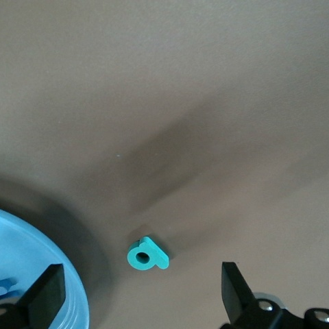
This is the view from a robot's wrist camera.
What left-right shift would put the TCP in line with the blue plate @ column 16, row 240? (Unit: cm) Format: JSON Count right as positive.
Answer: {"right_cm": -10.1}
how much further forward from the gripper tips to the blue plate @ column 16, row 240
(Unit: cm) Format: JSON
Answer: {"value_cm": 3.8}
